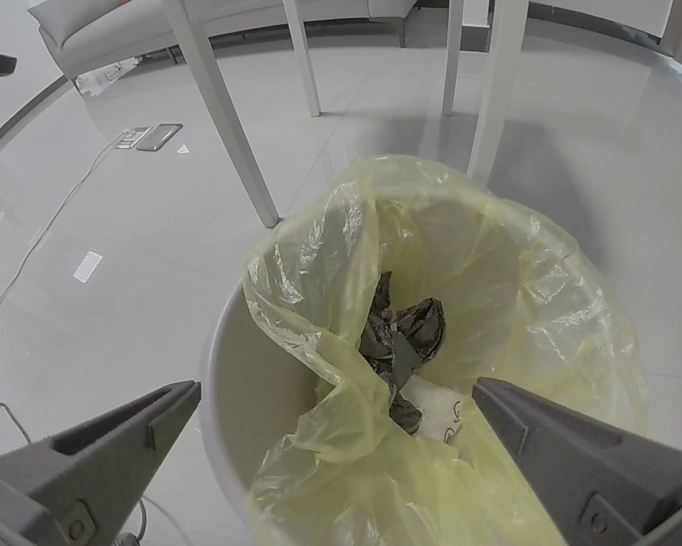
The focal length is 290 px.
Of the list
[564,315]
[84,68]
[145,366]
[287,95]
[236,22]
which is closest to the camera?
[564,315]

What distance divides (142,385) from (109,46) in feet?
6.232

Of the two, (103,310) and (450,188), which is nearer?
(450,188)

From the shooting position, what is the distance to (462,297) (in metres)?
0.223

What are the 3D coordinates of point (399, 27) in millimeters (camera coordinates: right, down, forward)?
(218, -866, 827)

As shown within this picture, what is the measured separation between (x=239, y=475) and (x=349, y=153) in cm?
58.7

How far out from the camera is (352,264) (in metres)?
0.188

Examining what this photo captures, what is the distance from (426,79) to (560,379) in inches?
34.19

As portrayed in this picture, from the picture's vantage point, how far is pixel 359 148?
594 millimetres

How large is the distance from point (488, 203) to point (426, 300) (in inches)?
3.94

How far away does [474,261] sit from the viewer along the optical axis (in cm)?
19.6

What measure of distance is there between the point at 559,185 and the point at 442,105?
350mm

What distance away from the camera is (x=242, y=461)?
0.128 meters

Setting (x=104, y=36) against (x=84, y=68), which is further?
(x=84, y=68)

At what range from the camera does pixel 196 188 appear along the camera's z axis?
23.96 inches

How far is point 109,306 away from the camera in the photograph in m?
0.476

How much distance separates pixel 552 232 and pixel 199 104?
1092mm

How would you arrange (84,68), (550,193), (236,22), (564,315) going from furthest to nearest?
(84,68) → (236,22) → (550,193) → (564,315)

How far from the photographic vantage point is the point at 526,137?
55.4cm

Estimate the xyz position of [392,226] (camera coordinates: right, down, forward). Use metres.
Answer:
(0.035, -0.031, 0.196)

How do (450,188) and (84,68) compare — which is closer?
(450,188)

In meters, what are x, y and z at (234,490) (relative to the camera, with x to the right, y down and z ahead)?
(-0.048, 0.101, 0.116)

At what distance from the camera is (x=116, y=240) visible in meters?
0.564
